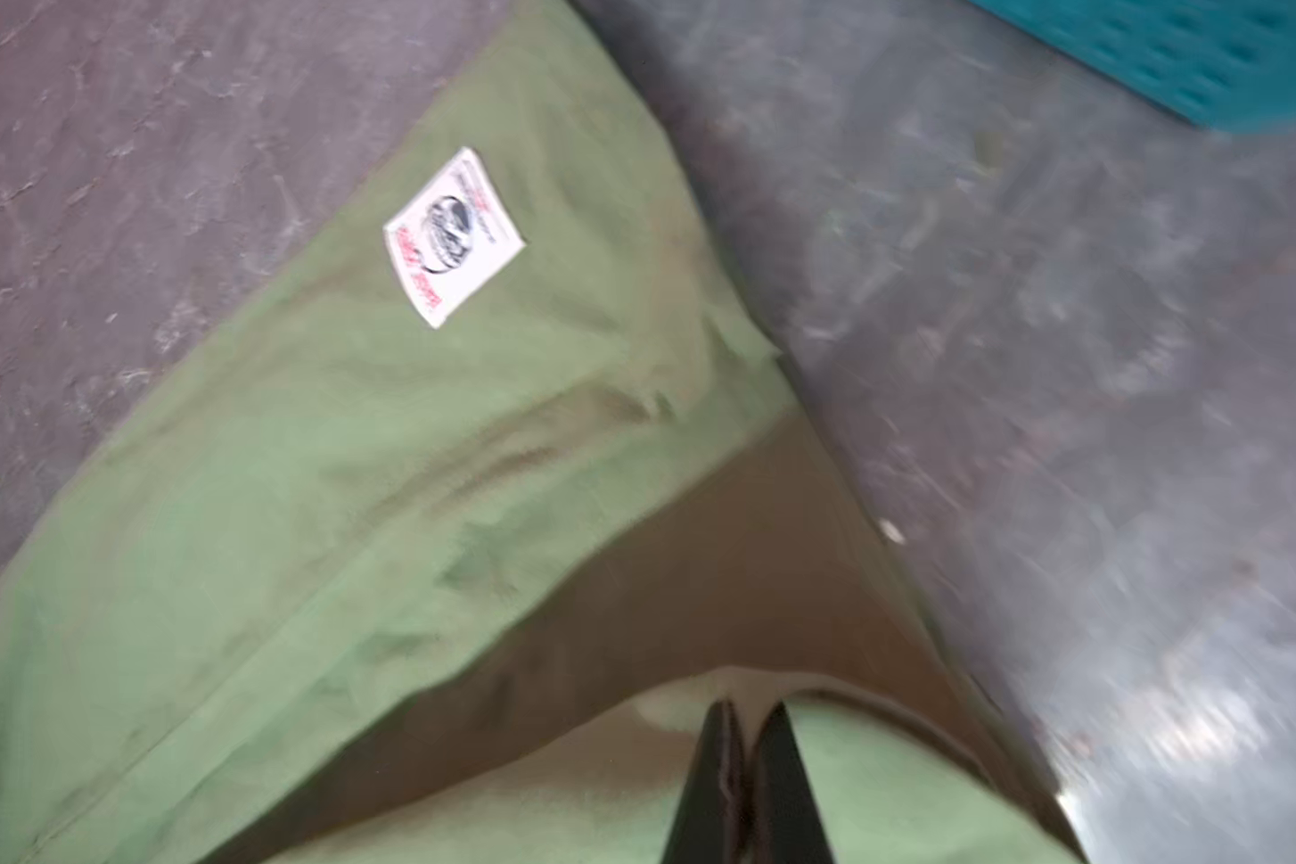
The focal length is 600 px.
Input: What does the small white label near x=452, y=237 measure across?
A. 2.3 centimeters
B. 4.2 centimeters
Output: B
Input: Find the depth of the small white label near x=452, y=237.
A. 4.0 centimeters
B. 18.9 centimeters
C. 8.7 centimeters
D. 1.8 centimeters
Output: B
